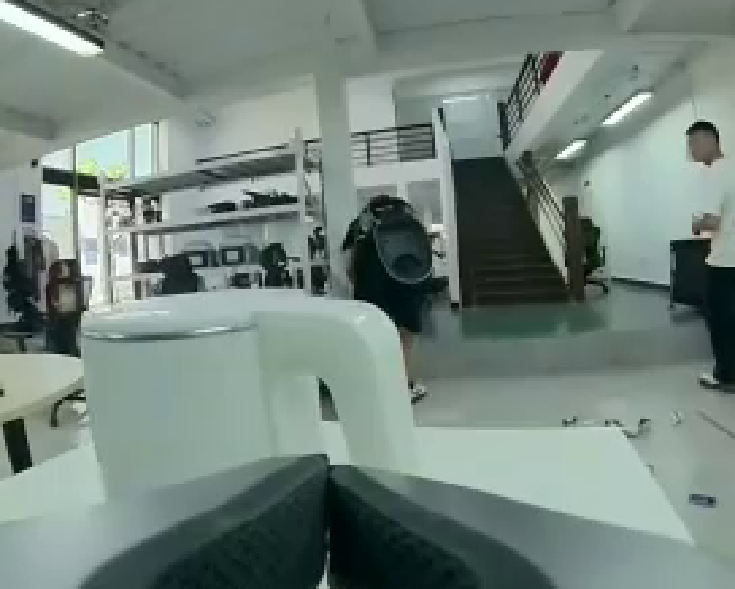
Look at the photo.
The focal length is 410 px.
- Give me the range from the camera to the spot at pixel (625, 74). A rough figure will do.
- 3.3 m
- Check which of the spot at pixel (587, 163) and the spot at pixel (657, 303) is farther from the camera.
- the spot at pixel (587, 163)
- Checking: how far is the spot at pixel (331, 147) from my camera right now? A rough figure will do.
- 3.0 m
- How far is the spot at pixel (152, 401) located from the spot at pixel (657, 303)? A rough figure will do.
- 4.4 m
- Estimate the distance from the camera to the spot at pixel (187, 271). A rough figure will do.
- 2.5 m
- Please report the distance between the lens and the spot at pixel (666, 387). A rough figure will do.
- 2.3 m
